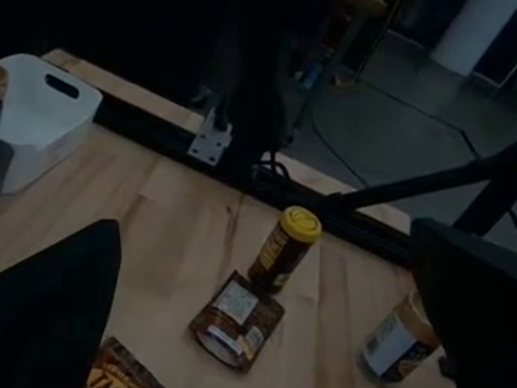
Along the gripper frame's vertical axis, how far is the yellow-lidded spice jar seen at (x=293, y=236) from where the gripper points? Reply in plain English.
The up/down offset of the yellow-lidded spice jar seen at (x=293, y=236) from the tool axis, in the gripper frame, is 20.8 centimetres down.

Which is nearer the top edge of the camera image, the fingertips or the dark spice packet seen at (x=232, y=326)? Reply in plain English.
The fingertips are nearer the top of the camera image than the dark spice packet seen at (x=232, y=326).

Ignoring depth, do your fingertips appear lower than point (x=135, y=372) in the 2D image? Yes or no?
No.

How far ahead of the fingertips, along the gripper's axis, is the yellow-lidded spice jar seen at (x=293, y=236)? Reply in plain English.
In the pointing direction, the distance still to close between the jaws and the yellow-lidded spice jar seen at (x=293, y=236) is 38.1 centimetres.

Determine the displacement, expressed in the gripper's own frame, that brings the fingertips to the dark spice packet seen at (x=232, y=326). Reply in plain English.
The hand-frame displacement from the fingertips to the dark spice packet seen at (x=232, y=326) is 0.6 centimetres left, 28.6 centimetres down and 32.1 centimetres forward.

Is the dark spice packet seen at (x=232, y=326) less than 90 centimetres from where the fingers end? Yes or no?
yes

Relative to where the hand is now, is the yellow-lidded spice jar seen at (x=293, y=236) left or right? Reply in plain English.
Horizontally, the yellow-lidded spice jar seen at (x=293, y=236) is offset from the gripper to the right.

